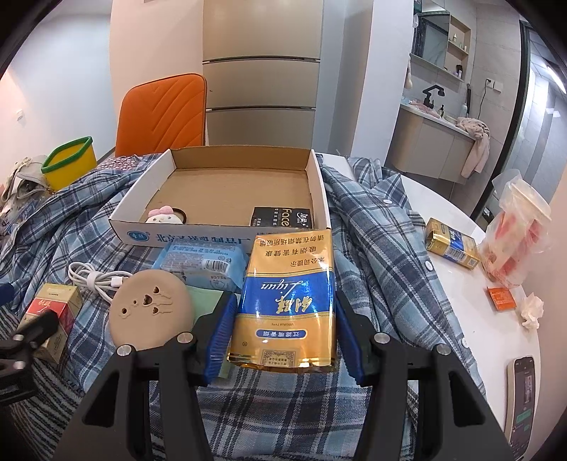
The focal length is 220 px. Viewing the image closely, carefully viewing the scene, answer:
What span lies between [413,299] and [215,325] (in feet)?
0.50

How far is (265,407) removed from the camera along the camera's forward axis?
4.52 inches

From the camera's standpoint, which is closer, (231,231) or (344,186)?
(231,231)

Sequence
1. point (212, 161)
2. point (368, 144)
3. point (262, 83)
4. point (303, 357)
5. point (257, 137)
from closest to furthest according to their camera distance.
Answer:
point (303, 357) → point (212, 161) → point (262, 83) → point (257, 137) → point (368, 144)

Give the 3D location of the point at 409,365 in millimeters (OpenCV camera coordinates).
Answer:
(48, 47, 62)

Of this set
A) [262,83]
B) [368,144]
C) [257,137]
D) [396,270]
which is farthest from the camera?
[368,144]

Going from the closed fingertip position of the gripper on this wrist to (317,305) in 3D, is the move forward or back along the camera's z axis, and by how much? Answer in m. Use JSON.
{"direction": "back", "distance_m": 0.026}

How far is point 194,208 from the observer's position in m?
0.27

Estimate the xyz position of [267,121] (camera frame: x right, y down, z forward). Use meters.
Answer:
(-0.075, -0.552, 0.915)

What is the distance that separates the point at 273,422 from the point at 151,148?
2.153ft

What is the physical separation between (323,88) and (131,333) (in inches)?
63.64

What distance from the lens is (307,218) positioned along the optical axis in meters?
0.23

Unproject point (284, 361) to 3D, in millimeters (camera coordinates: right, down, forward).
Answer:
(0, 55, 87)

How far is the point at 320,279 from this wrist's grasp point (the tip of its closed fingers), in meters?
0.03

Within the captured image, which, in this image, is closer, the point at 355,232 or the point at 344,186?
the point at 355,232

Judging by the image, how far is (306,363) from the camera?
8.4cm

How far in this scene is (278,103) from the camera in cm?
85.5

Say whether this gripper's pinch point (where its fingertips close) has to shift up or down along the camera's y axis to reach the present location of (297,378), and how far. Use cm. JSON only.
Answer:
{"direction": "down", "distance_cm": 6.2}

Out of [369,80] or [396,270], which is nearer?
[396,270]

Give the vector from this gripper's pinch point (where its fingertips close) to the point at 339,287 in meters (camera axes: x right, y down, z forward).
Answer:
(0.050, 0.007, 0.061)

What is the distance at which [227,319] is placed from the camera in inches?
3.88

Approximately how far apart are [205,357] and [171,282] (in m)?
0.11

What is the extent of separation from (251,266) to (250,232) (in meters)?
0.07

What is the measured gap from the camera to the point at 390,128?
1001mm

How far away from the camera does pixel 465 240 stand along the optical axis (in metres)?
0.23

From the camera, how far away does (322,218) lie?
21.7 centimetres

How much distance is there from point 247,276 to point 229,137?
1.01 m
